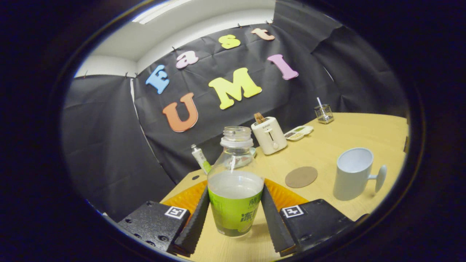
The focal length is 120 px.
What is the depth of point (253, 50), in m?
0.740
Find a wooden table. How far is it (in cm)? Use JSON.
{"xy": [327, 145], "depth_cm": 33.0}
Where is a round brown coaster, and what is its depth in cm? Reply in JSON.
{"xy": [301, 177], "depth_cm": 26.7}
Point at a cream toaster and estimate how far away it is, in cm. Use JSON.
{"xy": [269, 135], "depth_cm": 49.5}
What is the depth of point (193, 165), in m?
0.834
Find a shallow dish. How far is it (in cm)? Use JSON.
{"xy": [298, 133], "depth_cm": 58.5}
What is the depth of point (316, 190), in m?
0.187
